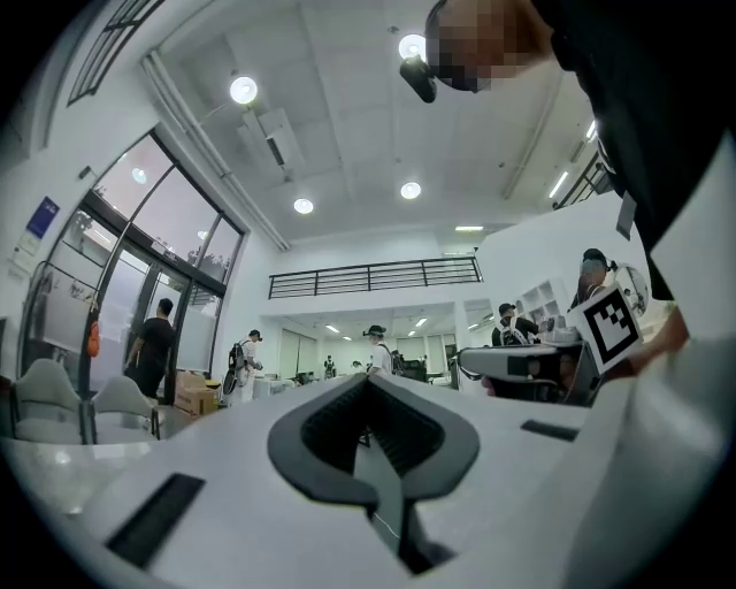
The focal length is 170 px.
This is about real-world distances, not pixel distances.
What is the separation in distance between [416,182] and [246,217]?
5.119 m

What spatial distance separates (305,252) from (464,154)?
5777 mm

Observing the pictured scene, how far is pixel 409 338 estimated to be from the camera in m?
8.470

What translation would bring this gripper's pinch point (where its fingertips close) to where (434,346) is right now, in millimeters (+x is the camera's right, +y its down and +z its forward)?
(3338, 2659, 8061)

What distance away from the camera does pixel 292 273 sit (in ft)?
16.766

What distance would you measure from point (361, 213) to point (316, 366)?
7224mm

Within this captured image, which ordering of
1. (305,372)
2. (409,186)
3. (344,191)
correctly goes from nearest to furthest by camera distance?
1. (409,186)
2. (344,191)
3. (305,372)

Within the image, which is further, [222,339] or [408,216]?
[408,216]

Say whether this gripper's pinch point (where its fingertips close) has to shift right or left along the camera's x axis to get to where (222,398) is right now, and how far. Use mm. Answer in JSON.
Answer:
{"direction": "left", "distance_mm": 3156}

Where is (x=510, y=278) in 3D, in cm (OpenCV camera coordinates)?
(343.5, -33.3, 349.0)

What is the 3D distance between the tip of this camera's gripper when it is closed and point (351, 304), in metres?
4.563

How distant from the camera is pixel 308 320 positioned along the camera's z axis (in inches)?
222.66

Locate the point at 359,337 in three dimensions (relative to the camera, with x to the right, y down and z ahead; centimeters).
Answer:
(-38.2, 218.0, 825.4)

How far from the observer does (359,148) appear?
3776 mm

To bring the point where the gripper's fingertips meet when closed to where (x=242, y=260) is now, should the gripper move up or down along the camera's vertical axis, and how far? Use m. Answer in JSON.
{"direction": "up", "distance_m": 0.907}

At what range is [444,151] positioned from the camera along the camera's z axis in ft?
12.379

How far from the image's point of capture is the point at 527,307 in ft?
9.251

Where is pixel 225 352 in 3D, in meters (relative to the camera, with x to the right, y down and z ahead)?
(-3.295, 1.399, 3.283)

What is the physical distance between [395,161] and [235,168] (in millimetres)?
4324

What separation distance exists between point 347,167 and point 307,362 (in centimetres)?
802.2

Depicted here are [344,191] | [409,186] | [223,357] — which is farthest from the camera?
[344,191]

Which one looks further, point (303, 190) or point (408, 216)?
point (408, 216)

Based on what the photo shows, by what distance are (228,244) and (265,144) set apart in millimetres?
2682

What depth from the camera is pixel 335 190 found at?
4844mm

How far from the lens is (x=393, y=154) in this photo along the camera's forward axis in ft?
12.995

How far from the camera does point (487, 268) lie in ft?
14.345

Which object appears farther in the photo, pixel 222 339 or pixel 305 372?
pixel 305 372
